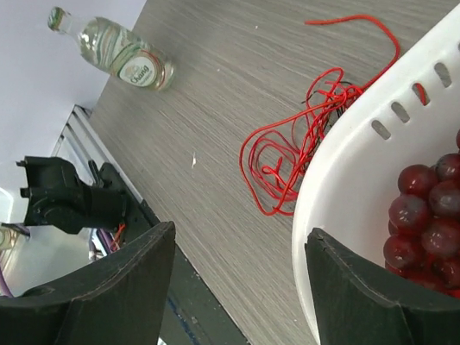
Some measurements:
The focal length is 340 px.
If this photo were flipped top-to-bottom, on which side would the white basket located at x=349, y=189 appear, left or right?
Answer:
right
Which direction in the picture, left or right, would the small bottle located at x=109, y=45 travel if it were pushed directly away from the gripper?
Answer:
left
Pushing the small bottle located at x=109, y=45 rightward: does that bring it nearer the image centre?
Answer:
yes
